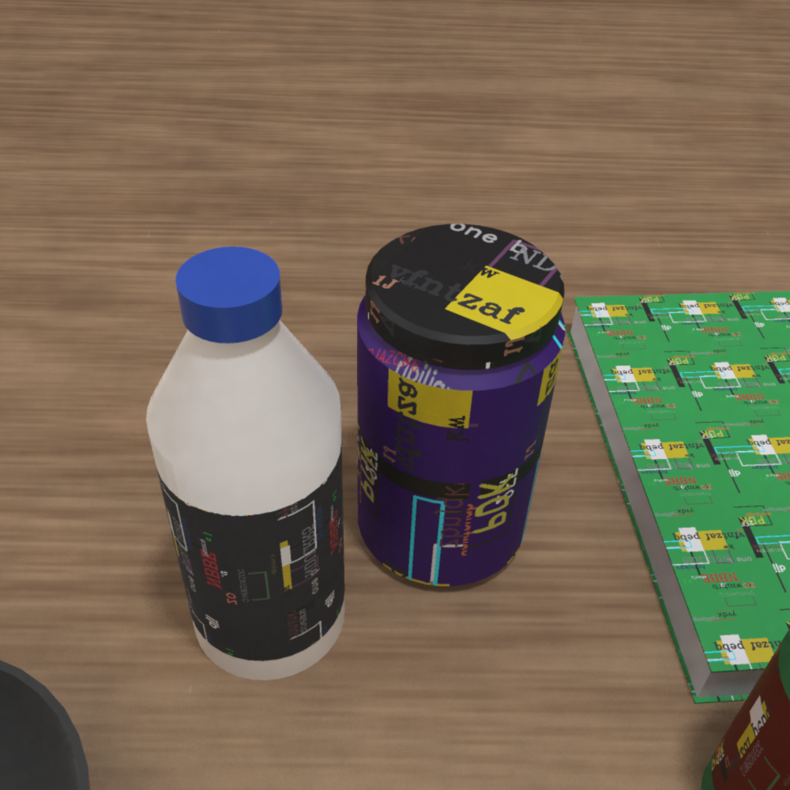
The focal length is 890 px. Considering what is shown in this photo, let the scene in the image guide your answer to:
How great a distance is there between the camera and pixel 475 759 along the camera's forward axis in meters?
0.337

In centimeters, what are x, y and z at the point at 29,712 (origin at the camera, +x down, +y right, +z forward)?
(11.0, -12.7, 31.1)

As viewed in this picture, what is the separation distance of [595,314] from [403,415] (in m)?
0.209

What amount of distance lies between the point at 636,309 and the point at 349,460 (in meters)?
0.185

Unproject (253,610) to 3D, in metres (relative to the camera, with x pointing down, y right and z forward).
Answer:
(0.078, -0.051, 0.323)

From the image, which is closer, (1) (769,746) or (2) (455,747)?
(1) (769,746)

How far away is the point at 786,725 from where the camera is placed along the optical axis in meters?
0.265

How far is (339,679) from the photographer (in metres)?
0.359

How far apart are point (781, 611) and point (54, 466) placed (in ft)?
1.099

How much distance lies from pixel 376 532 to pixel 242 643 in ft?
0.245

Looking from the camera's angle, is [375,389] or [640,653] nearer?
[375,389]

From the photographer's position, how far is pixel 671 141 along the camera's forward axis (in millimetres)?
694

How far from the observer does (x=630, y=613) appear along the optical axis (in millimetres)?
385

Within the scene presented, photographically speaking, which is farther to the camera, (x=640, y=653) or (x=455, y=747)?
(x=640, y=653)

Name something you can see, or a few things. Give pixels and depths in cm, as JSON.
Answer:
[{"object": "bottle", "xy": [250, 472], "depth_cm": 27.4}]

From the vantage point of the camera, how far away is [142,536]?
0.407 meters

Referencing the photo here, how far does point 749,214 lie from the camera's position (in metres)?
0.621

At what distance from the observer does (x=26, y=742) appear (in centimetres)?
31.5
